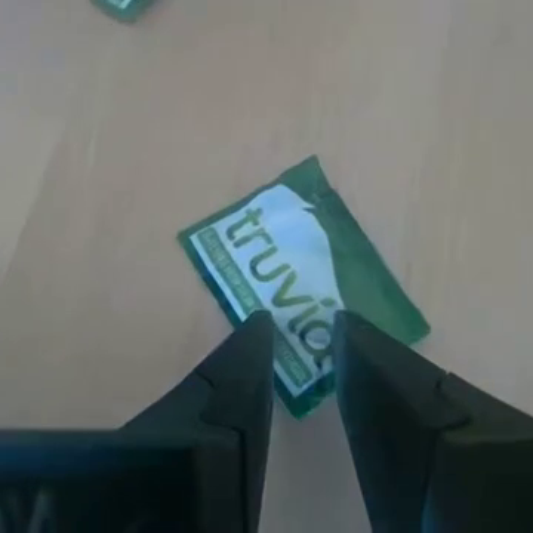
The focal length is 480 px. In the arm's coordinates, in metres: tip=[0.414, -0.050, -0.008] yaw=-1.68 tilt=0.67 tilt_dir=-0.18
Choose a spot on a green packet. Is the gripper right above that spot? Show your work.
Green packet: at (286, 259)
Going straight down, the gripper lands at: (300, 346)
Error right in the image: about -0.003 m
Error up in the image: about 0.020 m
Image right, in the arm's axes = (cos(yaw), sin(yaw)) = (cos(-1.68), sin(-1.68)) = (-0.109, -0.994)
Image up, in the arm's axes = (-sin(yaw), cos(yaw)) = (0.994, -0.109)
Move = error right * image right + error up * image up = -0.003 * (-0.109, -0.994) + 0.020 * (0.994, -0.109) = (0.020, 0.001) m
Target = tip + move = (0.414, -0.050) + (0.020, 0.001) = (0.434, -0.049) m
Length of the move = sqrt(0.020^2 + 0.001^2) = 0.02002 m
Lined up (within 0.02 m)? 0.02002 >= 0.02, so no
